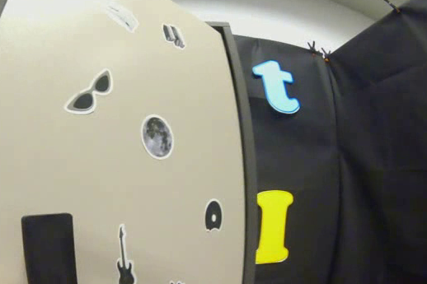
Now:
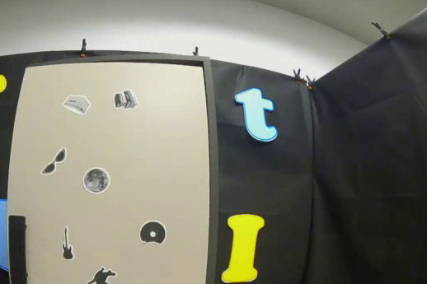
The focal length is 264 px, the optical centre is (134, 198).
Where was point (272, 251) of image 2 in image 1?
[302, 229]
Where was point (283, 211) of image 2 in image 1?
[311, 186]
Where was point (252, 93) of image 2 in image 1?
[270, 65]
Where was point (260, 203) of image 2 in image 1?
[288, 178]
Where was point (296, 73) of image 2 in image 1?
[311, 46]
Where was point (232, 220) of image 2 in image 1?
[260, 197]
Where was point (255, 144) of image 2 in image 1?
[278, 117]
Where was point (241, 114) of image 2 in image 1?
[261, 86]
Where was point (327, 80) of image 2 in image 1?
[343, 52]
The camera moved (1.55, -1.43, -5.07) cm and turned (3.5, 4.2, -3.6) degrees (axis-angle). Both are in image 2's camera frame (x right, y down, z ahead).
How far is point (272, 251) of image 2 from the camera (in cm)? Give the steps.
In image 1: (302, 229)
Lens distortion: too large to triangulate
Depth by eye: about 99.3 cm
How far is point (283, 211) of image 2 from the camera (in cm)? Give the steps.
In image 1: (311, 186)
Lens distortion: too large to triangulate
Depth by eye: about 100.0 cm
